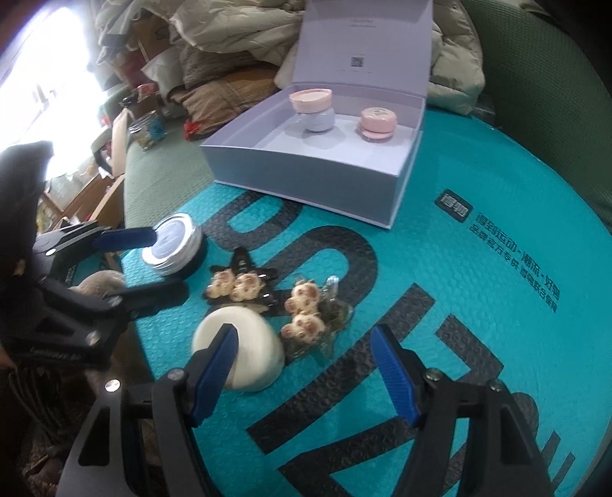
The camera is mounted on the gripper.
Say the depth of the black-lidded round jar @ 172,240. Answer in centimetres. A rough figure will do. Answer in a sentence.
Looking through the camera, the black-lidded round jar @ 172,240 is about 19 centimetres away.
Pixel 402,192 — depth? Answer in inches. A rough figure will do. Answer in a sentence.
The estimated depth of pixel 402,192 from the camera is 8 inches.
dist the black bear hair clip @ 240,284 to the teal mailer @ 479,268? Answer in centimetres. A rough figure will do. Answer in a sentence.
The teal mailer @ 479,268 lies at a distance from the black bear hair clip @ 240,284 of about 20 centimetres.
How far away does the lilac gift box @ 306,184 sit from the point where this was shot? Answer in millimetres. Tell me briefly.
The lilac gift box @ 306,184 sits 203 millimetres from the camera.
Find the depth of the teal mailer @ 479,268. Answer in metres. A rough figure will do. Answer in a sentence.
Measured from the camera, the teal mailer @ 479,268 is 0.16 metres away.
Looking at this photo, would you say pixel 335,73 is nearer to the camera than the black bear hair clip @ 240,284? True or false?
False.
